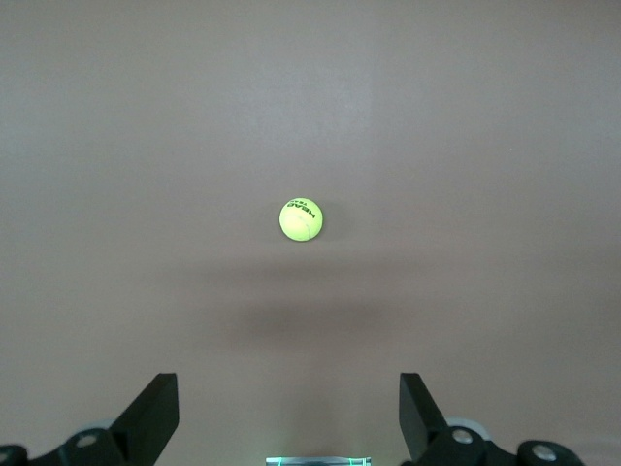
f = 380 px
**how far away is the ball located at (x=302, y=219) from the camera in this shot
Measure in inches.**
22.0 in

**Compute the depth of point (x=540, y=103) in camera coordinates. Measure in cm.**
58.1 cm

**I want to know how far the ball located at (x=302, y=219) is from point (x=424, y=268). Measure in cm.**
22.7 cm

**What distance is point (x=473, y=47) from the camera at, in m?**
0.566 m

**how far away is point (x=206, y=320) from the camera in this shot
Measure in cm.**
64.6 cm

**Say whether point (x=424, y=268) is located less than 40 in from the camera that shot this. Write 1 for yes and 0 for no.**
1

